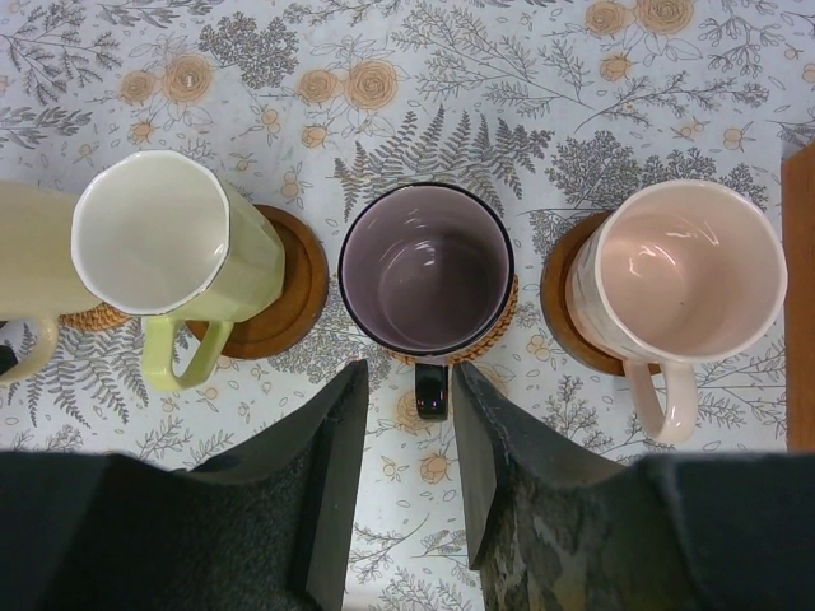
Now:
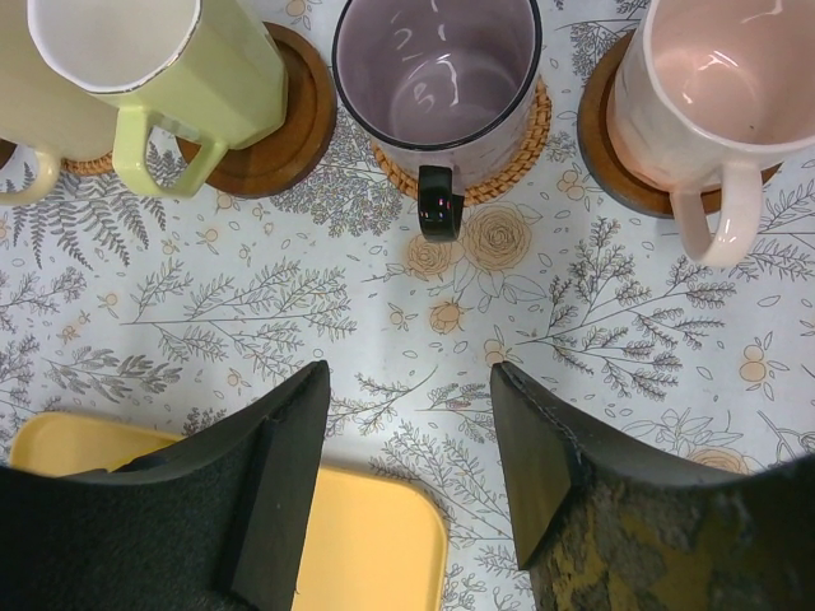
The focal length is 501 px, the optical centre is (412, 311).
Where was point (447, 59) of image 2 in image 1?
[426, 244]
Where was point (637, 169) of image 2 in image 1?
[593, 341]
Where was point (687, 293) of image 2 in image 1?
[643, 441]
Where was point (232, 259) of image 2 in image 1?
[231, 416]
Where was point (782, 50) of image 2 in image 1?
[698, 255]
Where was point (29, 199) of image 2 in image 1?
[33, 367]
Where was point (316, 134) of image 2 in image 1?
[311, 304]
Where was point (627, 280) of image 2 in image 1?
[592, 430]
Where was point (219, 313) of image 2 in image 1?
hidden
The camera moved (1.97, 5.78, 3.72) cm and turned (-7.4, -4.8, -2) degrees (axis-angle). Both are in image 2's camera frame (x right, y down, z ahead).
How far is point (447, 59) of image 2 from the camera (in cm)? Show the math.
In image 1: (426, 244)
Lens distortion: small
Without the rotation = (426, 244) rotated by (7.4, 4.8, 2) degrees = (473, 177)
Shift in y = 177 − 59 = 118 px
Pixels from centre = 177 − 311 = -134 px
Depth = (focal length × move down − pixels from centre × move ahead) ÷ shift = (501 × 5.78 − (-134) × 3.72) ÷ 118 = (2895.78 − (-498.48)) ÷ 118 = 3394.26 ÷ 118 = 28.8 cm
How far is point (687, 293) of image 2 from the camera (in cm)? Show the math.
In image 1: (643, 441)
Lens distortion: small
Without the rotation = (643, 441) rotated by (7.4, 4.8, 2) degrees = (685, 387)
Shift in y = 387 − 293 = 94 px
Pixels from centre = 387 − 311 = 76 px
Depth = (focal length × move down − pixels from centre × move ahead) ÷ shift = (501 × 5.78 − 76 × 3.72) ÷ 94 = (2895.78 − 282.72) ÷ 94 = 2613.06 ÷ 94 = 27.8 cm
